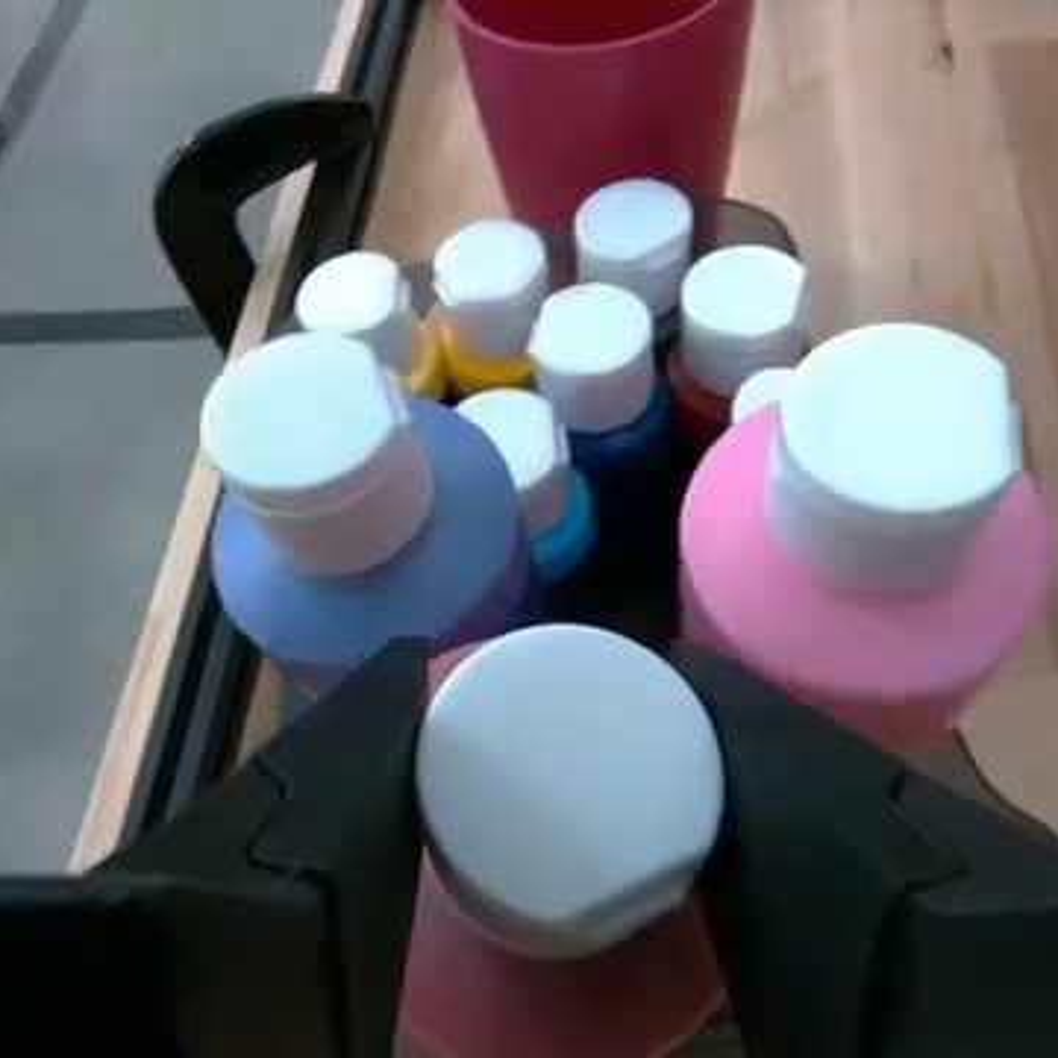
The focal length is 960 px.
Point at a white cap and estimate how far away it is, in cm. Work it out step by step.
Location: (571, 794)
Edge pixels: (529, 628), (614, 940)
Apparent size = sqrt((614 - 529)^2 + (940 - 628)^2) = 323 px
Real size: about 2.8 cm
Depth = focal length * real size / apparent size = 960 * 2.8 / 323 = 8.3 cm
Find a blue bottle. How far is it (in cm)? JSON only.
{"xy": [371, 545], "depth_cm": 13.0}
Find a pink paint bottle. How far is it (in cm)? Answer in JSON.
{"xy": [865, 530], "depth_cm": 10.7}
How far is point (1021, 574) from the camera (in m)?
0.122
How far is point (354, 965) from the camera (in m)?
0.068
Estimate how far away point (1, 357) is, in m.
1.685
